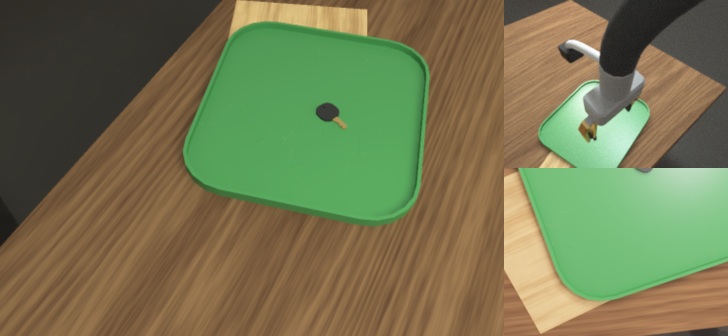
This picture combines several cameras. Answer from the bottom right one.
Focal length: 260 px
Is the tray near (638, 212) out past 8.7 inches from the camera? True or false? Answer: true
The spot at pixel (625, 317) closer than 30 inches to the lens? True or false? Answer: true
Find the real distance, not the image one, between the tray near (638, 212) and the spot at pixel (666, 255). No need to be exact. Answer: 3 inches
what's the real distance the spot at pixel (591, 297) to the spot at pixel (625, 317)
No need to be exact. Answer: 2 inches
Guess how far the spot at pixel (666, 255) is from the lens. No need to be exact. Answer: 14 inches
How far off is the spot at pixel (690, 211) from whoever took this picture? No need to be exact. Answer: 14 inches
Distance of the spot at pixel (515, 320) from camera < 6 inches? True or false? Answer: false
